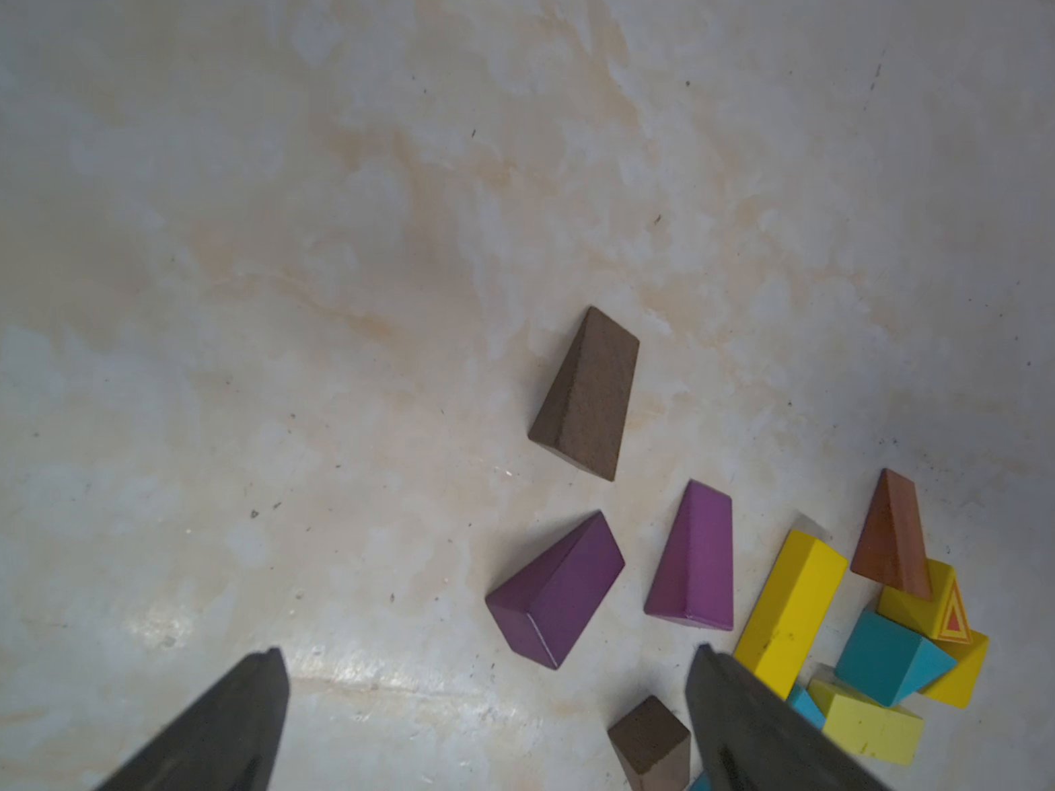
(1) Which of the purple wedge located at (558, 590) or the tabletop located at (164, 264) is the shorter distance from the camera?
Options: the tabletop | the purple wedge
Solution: the tabletop
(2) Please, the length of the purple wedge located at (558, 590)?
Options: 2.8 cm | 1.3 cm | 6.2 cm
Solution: 6.2 cm
